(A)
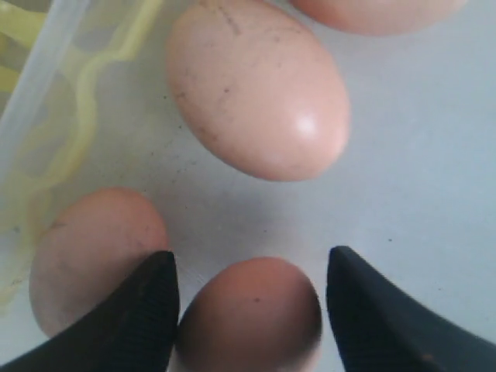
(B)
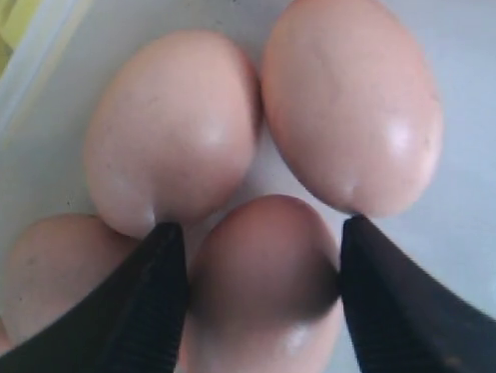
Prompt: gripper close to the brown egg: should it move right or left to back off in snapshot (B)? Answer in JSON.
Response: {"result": "left"}

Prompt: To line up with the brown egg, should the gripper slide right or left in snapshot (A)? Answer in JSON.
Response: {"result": "left"}

